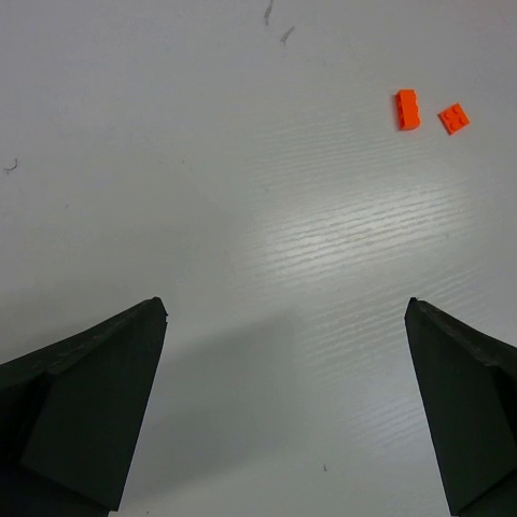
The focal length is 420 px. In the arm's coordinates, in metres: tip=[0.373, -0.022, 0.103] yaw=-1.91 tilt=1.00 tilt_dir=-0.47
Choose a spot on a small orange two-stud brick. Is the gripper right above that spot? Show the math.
Small orange two-stud brick: pixel (407, 105)
Going straight down, the gripper lands at: (258, 310)
Error right in the picture: about 0.093 m
Error up in the picture: about 0.128 m
Picture right, in the arm's axes = (cos(yaw), sin(yaw)) = (cos(-1.91), sin(-1.91)) = (-0.333, -0.943)
Picture up, in the arm's axes = (-sin(yaw), cos(yaw)) = (0.943, -0.333)
Move = error right * picture right + error up * picture up = 0.093 * (-0.333, -0.943) + 0.128 * (0.943, -0.333) = (0.090, -0.130) m
Target = tip + move = (0.373, -0.022) + (0.090, -0.130) = (0.463, -0.152) m
Length of the move = sqrt(0.090^2 + (-0.130)^2) = 0.158 m
Lined up (within 0.02 m)? 0.158 >= 0.02, so no
